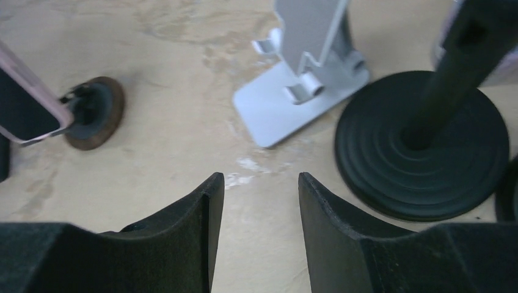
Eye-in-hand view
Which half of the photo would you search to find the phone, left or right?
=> Left
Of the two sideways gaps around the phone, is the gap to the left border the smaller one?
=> Yes
